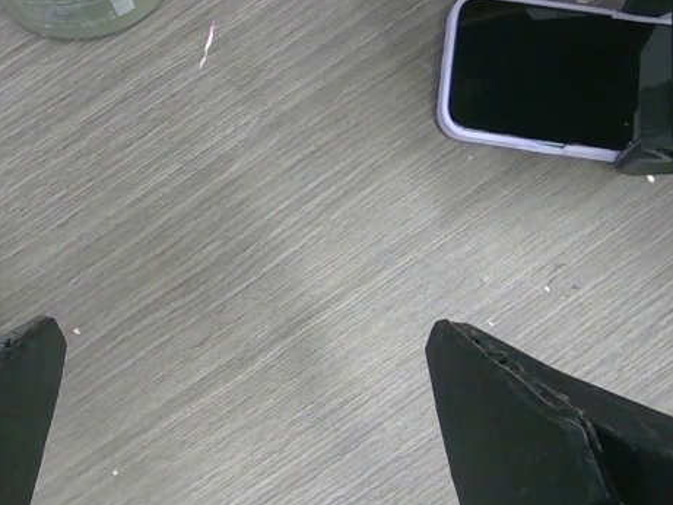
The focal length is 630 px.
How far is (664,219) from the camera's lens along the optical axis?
0.348 meters

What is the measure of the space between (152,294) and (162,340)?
2.4cm

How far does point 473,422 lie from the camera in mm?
124

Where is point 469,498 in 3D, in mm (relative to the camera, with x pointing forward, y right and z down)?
(126, 26, 48)

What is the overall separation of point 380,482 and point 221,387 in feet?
0.307

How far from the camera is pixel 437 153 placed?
13.12 inches

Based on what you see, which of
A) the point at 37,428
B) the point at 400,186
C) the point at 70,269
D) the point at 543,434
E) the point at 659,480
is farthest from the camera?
the point at 400,186

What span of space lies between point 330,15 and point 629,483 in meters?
0.296

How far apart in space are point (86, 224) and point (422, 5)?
0.207m

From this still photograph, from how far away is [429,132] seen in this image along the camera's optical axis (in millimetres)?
333

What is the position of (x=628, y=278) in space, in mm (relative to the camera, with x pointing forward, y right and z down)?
(344, 150, 13)

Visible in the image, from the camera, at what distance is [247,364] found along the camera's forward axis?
31.5cm

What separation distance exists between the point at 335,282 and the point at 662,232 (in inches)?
6.83

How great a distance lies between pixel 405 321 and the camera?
327 millimetres

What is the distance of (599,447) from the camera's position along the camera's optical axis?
83 millimetres

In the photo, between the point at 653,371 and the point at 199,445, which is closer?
the point at 199,445

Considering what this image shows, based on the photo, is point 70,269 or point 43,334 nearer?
point 43,334

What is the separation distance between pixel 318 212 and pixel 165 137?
8.7 cm

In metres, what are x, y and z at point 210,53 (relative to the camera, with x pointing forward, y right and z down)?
(0.319, -0.065, -0.102)

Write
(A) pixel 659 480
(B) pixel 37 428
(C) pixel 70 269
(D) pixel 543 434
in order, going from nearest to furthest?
(A) pixel 659 480 → (D) pixel 543 434 → (B) pixel 37 428 → (C) pixel 70 269

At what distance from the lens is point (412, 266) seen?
1.079 ft

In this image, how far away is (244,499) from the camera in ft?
1.023

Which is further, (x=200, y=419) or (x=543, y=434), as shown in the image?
(x=200, y=419)
